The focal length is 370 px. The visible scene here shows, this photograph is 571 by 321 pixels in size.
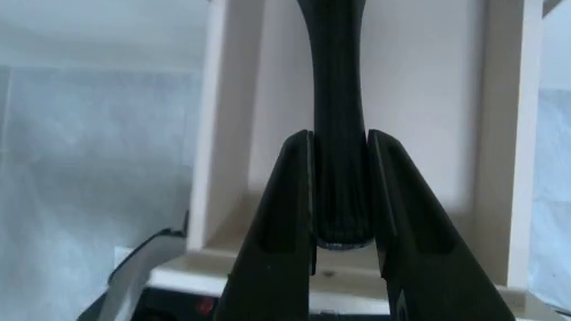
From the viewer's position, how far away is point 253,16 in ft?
1.624

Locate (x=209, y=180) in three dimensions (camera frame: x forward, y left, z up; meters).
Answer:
(0.423, 0.084, -0.022)

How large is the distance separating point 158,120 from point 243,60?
0.634m

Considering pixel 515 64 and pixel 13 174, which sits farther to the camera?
pixel 13 174

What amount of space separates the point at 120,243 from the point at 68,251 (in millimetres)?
168

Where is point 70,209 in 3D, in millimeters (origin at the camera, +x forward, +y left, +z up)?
(1098, 609, -140)

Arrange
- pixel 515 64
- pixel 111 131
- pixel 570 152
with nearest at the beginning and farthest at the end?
1. pixel 515 64
2. pixel 570 152
3. pixel 111 131

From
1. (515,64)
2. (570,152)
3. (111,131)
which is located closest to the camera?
(515,64)

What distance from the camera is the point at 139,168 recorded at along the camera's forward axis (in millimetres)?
1052

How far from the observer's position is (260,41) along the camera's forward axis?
53.3 centimetres

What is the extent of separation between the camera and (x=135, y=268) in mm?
781

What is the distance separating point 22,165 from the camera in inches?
44.51

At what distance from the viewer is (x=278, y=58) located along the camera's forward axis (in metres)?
0.540

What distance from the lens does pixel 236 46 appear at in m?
0.456

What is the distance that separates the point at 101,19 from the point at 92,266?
812 millimetres

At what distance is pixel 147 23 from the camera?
1.659 ft

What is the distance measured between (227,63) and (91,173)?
2.693ft

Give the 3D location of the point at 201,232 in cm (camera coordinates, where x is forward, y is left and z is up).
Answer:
(42.1, 9.2, -8.0)

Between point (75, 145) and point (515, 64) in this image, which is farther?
point (75, 145)

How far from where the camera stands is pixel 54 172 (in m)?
1.109

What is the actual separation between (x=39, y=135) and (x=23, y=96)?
129mm

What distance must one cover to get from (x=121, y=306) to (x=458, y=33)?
79.2 cm
